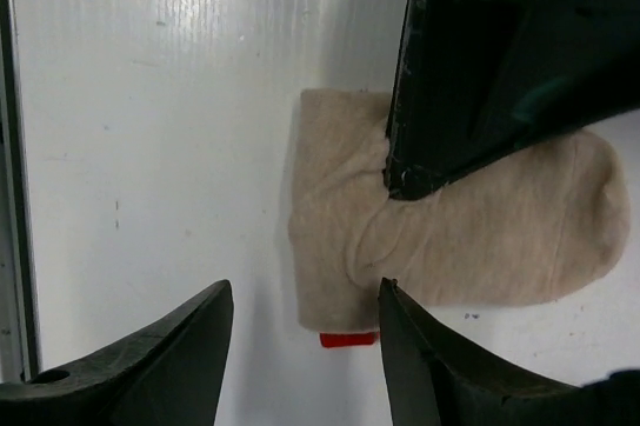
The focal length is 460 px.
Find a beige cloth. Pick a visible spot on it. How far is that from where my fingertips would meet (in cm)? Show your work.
Where the fingertips would meet: pixel (303, 292), depth ≈ 14.9 cm
Beige cloth: pixel (531, 226), depth ≈ 16.6 cm
Forward = object depth - fingertip depth = 16.6 - 14.9 = 1.7 cm
Right of the fingertips ≈ 8.2 cm
Down from the fingertips ≈ -2.2 cm
Straight-line distance = √(forward² + right² + down²) = √(1.7² + 8.2² + (-2.2)²) = 8.7 cm
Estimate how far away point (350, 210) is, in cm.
15.7
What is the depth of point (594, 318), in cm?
19.8
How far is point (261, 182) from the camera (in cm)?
17.7
